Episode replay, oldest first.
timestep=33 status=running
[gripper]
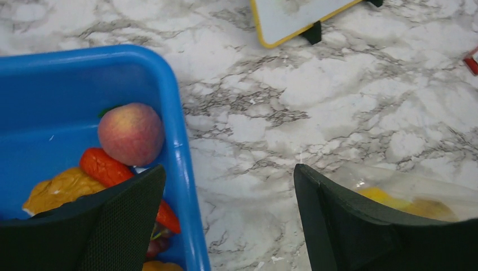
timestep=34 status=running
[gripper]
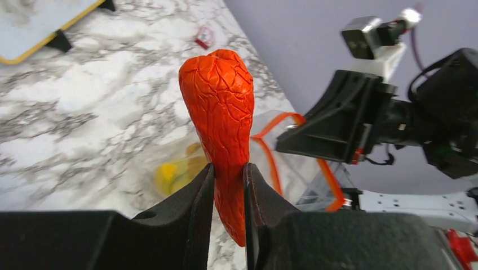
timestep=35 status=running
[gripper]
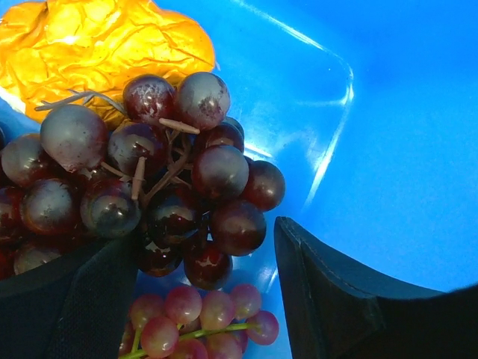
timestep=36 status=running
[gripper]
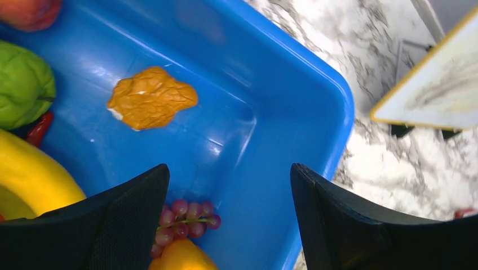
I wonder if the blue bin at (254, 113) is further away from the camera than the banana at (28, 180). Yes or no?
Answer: Yes
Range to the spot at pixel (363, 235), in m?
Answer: 0.063
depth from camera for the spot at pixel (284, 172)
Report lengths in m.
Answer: 0.251
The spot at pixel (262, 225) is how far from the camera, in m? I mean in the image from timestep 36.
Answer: 0.243
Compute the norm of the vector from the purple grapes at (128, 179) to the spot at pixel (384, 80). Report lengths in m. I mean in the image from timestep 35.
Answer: 0.138
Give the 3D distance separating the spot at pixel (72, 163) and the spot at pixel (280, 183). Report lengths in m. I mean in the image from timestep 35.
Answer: 0.075
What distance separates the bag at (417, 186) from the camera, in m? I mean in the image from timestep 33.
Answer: 0.388
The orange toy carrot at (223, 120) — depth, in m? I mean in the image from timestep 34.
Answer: 0.123
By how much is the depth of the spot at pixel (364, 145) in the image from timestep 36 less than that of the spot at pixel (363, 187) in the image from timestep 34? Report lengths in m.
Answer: 0.416
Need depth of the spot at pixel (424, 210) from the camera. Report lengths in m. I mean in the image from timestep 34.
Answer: 0.457
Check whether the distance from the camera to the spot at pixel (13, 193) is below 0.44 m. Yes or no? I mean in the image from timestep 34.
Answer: Yes
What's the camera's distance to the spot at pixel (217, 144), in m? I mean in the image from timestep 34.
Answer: 0.129
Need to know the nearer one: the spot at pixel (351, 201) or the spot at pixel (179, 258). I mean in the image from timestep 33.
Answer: spot at pixel (351, 201)
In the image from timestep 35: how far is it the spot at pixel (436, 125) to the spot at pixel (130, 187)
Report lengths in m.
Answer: 0.129
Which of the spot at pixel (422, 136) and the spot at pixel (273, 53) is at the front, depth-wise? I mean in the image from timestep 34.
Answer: spot at pixel (422, 136)
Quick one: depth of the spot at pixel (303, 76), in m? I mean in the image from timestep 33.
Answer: 0.384
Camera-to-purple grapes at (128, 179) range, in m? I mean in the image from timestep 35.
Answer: 0.108
